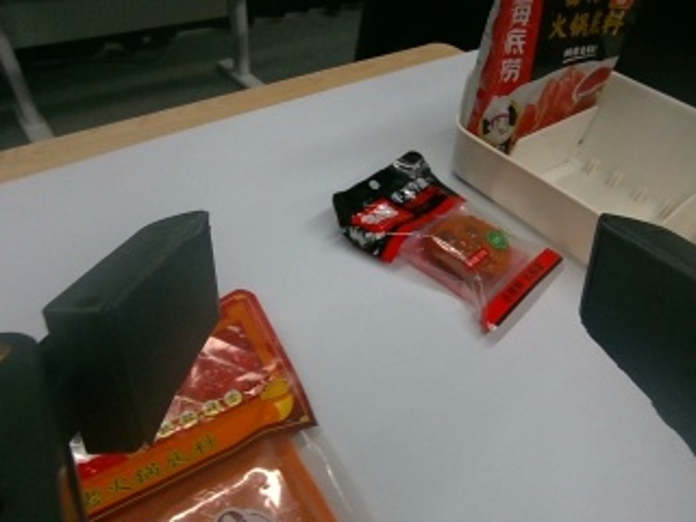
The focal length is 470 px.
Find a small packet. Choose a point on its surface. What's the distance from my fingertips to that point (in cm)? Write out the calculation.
Where the fingertips would meet: at (392, 240), depth ≈ 10.8 cm
Small packet: at (405, 218), depth ≈ 35.5 cm
Ahead = object depth - fingertip depth = 35.5 - 10.8 = 24.7 cm
Right of the fingertips ≈ 2.1 cm
Down from the fingertips ≈ -2.8 cm
Straight-line distance = √(ahead² + right² + down²) = √(24.7² + 2.1² + (-2.8)²) = 24.9 cm
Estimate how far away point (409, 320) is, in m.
0.307
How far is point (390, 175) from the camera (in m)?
0.394
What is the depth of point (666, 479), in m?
0.251
